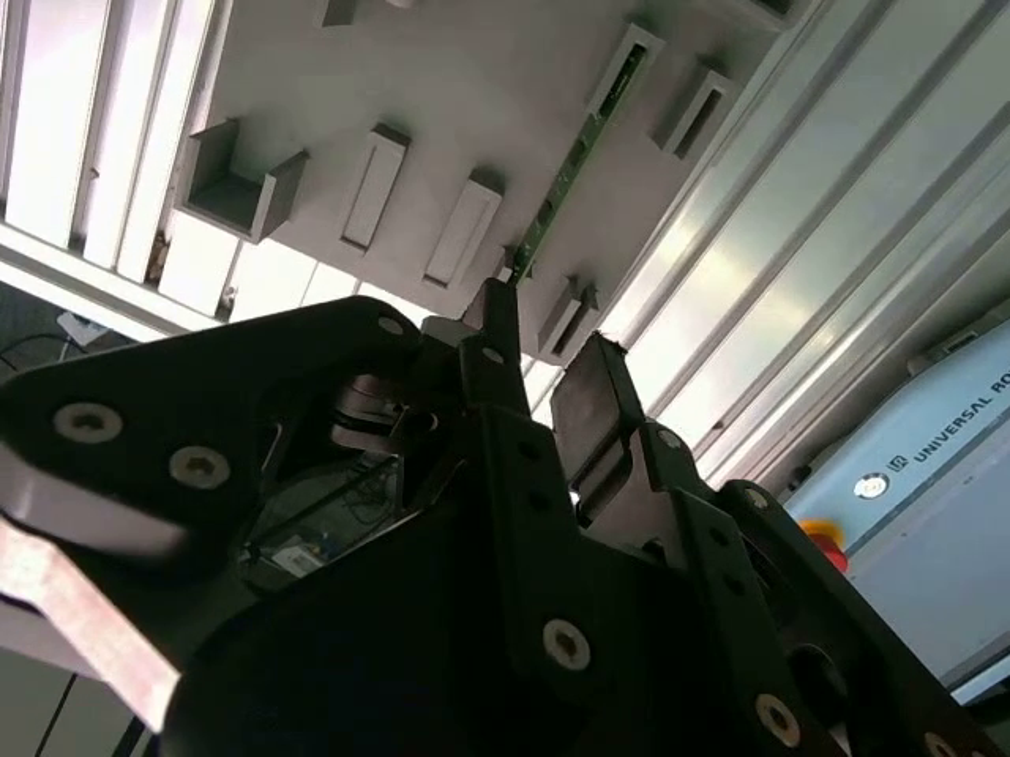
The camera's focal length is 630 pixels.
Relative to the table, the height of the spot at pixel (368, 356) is 20.7 cm.
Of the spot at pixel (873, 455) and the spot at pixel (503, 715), the spot at pixel (873, 455) is lower.
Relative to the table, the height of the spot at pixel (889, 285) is 0.0 cm.
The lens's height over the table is 30.0 cm.
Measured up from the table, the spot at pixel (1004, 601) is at 3.3 cm.
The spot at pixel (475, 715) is 26.5 cm above the table.
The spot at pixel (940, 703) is 24.5 cm above the table.
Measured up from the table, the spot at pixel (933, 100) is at 0.0 cm.
